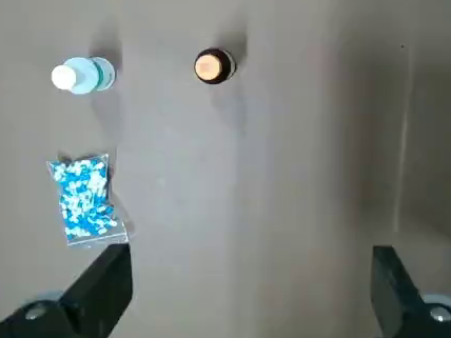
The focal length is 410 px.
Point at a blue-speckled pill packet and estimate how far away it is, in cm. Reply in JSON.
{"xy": [84, 198], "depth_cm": 58.9}
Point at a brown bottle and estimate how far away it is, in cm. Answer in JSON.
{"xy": [214, 66], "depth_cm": 47.4}
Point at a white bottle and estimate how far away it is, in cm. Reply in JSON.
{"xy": [78, 75], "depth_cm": 48.4}
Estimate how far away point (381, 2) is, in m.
0.553
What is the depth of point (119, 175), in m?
0.593
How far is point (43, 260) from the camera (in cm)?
61.3
